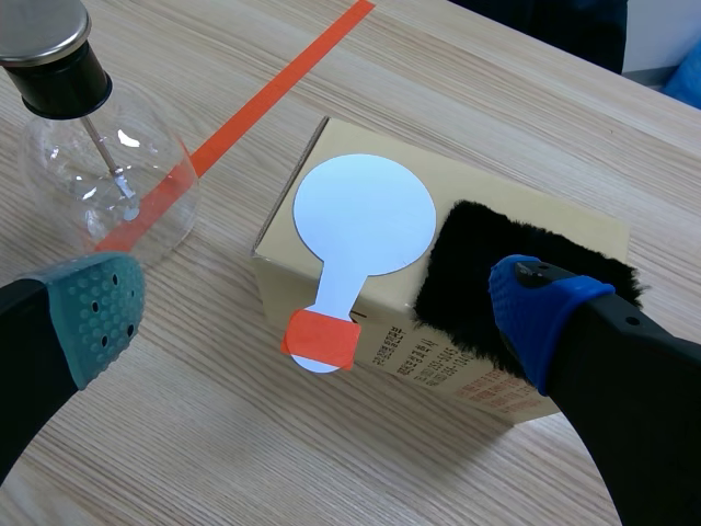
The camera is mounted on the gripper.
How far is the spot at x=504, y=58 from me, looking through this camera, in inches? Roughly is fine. 17in.
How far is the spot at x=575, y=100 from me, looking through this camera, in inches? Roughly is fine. 17in.
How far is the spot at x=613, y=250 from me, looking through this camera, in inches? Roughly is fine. 8in.
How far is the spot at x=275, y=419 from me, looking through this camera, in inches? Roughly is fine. 11in.
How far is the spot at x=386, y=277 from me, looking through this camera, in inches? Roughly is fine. 8in.
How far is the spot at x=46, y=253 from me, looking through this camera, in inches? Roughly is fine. 12in.
